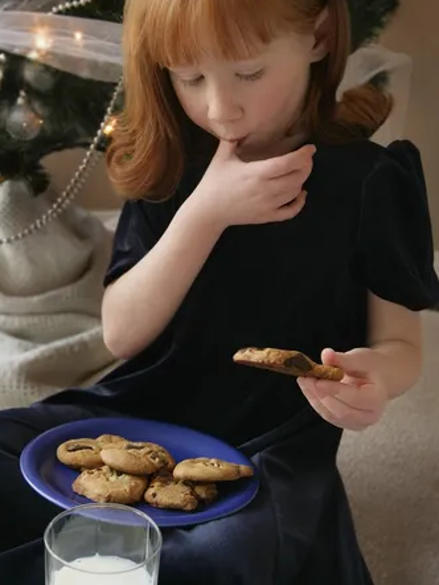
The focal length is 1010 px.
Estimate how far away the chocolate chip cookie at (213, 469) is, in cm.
81.8
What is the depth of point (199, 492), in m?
0.817
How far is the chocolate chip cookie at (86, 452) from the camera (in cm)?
85.7
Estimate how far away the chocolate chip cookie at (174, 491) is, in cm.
80.7
